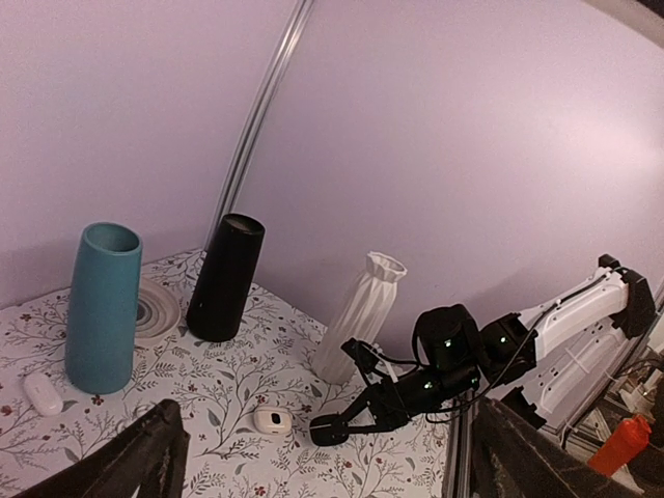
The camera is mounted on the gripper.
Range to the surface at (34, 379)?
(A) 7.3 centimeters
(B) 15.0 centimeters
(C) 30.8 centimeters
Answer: (C)
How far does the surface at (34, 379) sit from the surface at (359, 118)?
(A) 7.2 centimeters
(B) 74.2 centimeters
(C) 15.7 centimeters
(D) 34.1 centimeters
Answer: (B)
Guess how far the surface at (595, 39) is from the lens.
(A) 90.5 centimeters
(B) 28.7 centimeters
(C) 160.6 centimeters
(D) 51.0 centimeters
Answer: (D)
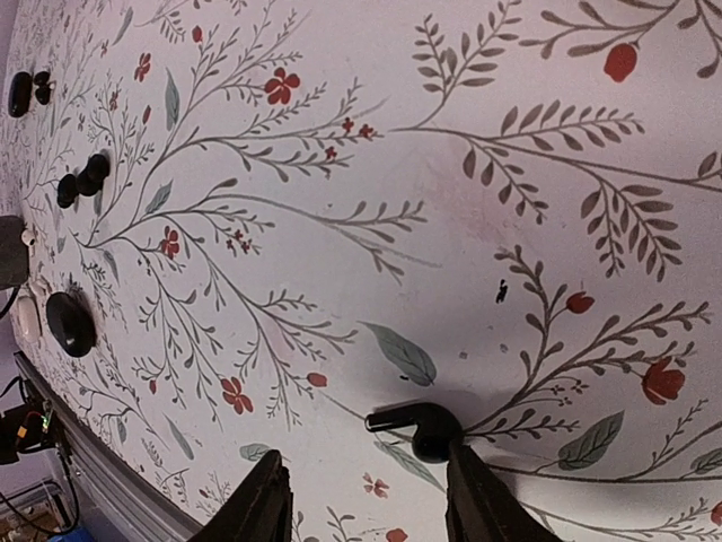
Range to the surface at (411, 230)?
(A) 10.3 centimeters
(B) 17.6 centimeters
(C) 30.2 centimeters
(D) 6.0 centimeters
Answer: (A)
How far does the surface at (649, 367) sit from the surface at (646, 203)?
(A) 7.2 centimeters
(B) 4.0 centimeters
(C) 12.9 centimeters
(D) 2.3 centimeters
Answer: (B)
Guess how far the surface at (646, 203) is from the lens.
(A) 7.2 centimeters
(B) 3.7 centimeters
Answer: (A)
